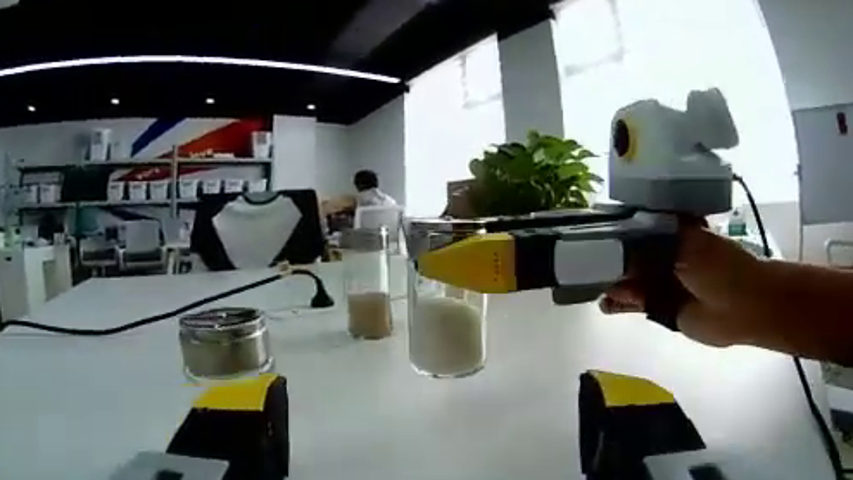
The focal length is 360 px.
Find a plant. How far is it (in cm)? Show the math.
Location: (532, 173)
Endpoints: (471, 178), (590, 165)
Span in the image = √((590 - 471)² + (178 - 165)²) = 120 px
Real span ≈ 34.9 cm
Distance = focal length × real span / span in the image = 360 × 34.9 / 120 = 104.7 cm
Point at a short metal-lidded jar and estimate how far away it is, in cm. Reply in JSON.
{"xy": [225, 346], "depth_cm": 12.7}
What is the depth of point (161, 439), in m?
0.145
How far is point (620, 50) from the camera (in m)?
2.217
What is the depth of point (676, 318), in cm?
17.8
